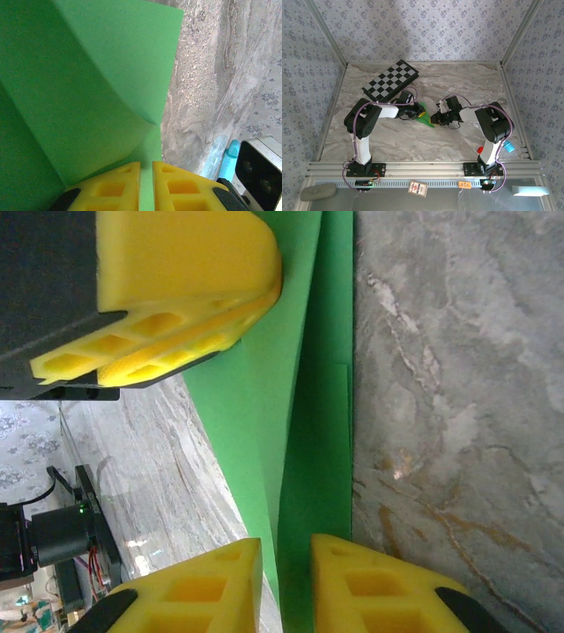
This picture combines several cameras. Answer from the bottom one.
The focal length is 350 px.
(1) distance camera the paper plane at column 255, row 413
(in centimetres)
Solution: around 11.0 cm
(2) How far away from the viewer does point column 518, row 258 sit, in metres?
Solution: around 0.054 m
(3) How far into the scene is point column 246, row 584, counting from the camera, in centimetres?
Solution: around 6.7 cm
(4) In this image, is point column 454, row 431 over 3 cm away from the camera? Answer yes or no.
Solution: yes
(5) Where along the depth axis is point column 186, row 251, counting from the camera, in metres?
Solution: around 0.070 m
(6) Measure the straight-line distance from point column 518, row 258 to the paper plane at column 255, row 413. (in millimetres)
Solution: around 76 mm
